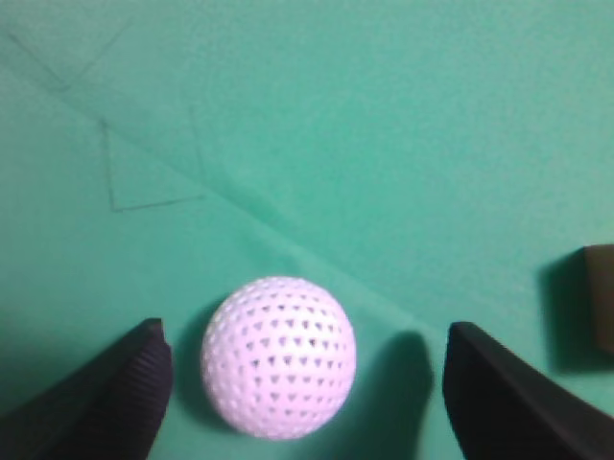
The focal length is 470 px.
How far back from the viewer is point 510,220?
151mm

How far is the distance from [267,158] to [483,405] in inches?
3.88

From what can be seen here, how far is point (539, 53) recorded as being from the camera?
6.21 inches

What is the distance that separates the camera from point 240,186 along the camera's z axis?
0.157 meters

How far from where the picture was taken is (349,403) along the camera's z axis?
0.475 ft

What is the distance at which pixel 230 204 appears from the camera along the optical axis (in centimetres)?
15.6

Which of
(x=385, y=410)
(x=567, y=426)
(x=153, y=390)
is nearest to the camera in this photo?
(x=567, y=426)

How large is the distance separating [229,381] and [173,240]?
0.194ft

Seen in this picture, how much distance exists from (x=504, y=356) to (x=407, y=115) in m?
0.087

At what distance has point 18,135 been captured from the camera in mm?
162

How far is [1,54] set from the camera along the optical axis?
166mm

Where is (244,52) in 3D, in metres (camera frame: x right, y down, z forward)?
(-0.023, -0.056, 0.164)

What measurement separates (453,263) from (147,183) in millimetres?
104

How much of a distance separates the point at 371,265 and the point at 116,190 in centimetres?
8.8

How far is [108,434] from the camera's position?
8.1cm

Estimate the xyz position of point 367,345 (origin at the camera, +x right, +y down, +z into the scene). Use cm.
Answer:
(1.8, 4.2, 14.8)

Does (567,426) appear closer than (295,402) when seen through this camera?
Yes

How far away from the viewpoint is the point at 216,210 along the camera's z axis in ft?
0.513

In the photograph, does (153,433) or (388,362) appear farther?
(388,362)

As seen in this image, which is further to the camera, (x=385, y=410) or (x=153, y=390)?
(x=385, y=410)

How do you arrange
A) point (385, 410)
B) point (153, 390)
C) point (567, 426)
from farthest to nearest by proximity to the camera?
1. point (385, 410)
2. point (153, 390)
3. point (567, 426)

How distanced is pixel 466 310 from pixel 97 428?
0.110 metres

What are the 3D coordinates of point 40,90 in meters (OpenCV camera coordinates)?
(-0.092, -0.042, 0.164)
